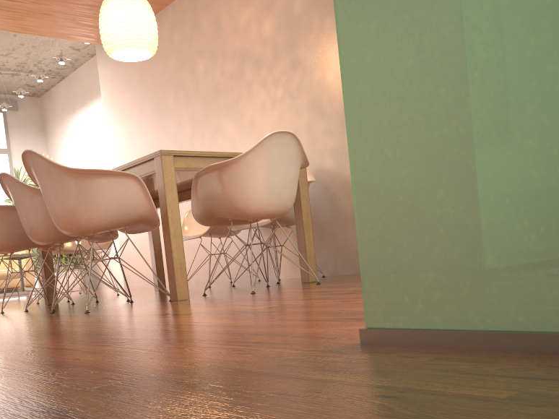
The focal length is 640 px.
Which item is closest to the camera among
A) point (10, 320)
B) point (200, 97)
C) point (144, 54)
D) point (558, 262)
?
point (558, 262)

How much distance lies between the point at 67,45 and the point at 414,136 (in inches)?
356

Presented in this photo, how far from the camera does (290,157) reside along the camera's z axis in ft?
11.9

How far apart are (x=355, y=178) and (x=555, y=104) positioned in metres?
0.38

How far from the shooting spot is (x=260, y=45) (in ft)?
18.3

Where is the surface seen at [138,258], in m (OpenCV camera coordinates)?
(-1.65, 0.58, 7.52)

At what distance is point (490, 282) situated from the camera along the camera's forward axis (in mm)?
942

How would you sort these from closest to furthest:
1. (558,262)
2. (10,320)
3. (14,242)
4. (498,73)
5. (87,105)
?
(558,262), (498,73), (10,320), (14,242), (87,105)

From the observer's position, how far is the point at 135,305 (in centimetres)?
349

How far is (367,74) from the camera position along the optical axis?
3.70 feet

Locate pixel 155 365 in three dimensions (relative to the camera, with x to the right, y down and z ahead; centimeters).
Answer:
(-23, 28, 115)

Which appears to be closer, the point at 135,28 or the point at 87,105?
the point at 135,28

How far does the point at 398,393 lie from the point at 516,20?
545mm

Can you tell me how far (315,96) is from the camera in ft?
16.6

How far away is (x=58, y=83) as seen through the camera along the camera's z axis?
1093 centimetres

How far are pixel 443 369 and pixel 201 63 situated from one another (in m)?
5.77

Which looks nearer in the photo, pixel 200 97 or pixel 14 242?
pixel 14 242

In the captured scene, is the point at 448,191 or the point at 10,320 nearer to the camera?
the point at 448,191

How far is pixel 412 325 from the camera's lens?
106 cm

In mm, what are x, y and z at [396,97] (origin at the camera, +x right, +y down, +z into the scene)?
(194, -184, 1079)

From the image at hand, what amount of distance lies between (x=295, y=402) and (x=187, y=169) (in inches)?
116

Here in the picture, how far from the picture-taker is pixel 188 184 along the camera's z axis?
4790mm

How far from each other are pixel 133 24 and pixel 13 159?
7.35 m
